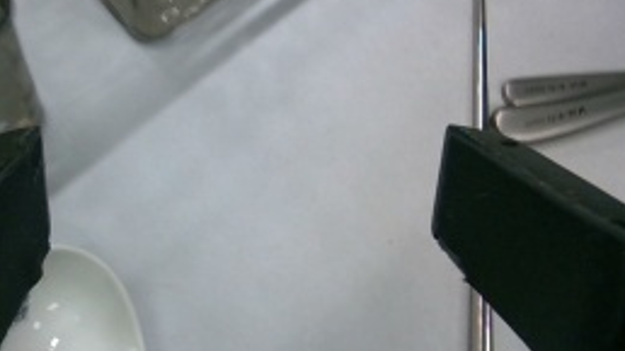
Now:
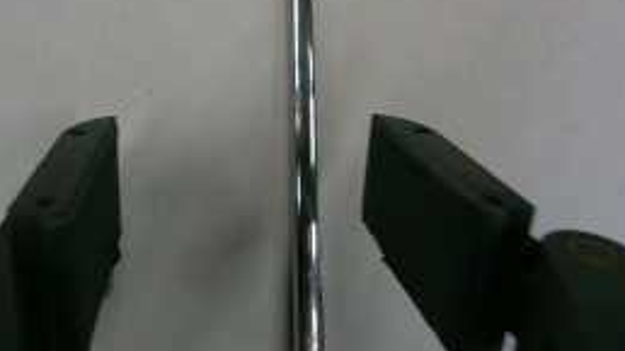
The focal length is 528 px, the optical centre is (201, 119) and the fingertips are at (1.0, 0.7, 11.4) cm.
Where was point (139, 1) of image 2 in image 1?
[388, 185]
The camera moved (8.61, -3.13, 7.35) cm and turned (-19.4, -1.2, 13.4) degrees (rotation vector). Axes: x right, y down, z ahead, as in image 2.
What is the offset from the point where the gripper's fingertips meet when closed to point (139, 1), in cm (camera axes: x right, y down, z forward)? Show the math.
Match in image 1: (388, 185)
Lens distortion: small
Corrected for the turn = (388, 185) rotated by (19.4, 1.2, -13.4) degrees = (395, -43)
Shift in x = 395 − 139 = 256 px
Pixels from centre = 395 − 201 = 194 px
Depth = (focal length × move right − pixels from centre × move ahead) / shift = (528 × 8.61 − 194 × 7.35) / 256 = (4546.08 − 1425.9) / 256 = 3120.18 / 256 = 12.2 cm
Right of the camera = (x − centre x) × depth / focal length = (139 − 201) × 12.2 / 528 = -1.4 cm
Down from the camera = (y − centre y) × depth / focal length = (1 − 119) × 12.2 / 528 = -2.7 cm
From the fingertips = (right, down, depth) − fingertips = (-1.4, -2.7, 12.2) − (1.0, 0.7, 11.4) = (-2.4, -3.4, 0.8) cm
Would closing now pinch that exact spot? no
